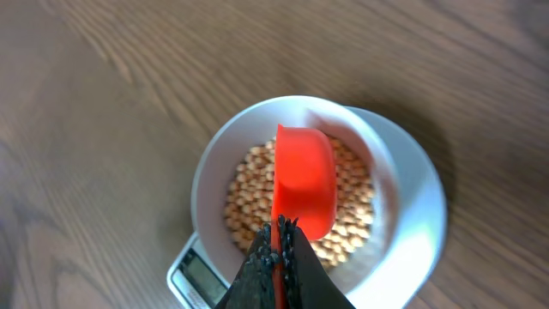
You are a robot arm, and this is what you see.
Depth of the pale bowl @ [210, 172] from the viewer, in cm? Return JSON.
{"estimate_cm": 18.3}

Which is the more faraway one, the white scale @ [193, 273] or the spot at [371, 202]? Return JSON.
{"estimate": "white scale @ [193, 273]"}

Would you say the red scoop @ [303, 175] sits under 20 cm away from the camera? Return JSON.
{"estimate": true}

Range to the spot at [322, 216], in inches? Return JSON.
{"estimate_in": 4.7}

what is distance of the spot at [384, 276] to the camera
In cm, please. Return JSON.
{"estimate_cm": 17.2}

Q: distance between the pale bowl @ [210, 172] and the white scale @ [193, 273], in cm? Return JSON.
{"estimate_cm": 10.8}

